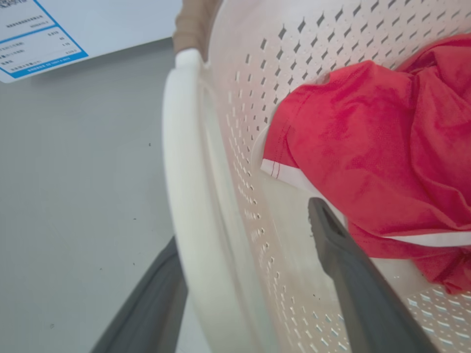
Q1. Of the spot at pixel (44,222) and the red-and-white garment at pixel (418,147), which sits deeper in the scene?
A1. The spot at pixel (44,222).

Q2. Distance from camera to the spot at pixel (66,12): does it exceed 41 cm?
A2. no

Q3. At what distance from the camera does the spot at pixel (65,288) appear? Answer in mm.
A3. It's about 230 mm away.

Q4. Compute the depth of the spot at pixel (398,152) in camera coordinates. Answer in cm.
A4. The camera is 18.8 cm from the spot at pixel (398,152).

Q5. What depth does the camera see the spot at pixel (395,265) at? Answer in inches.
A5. About 7.2 in.

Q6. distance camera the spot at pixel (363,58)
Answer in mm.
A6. 186 mm, roughly.

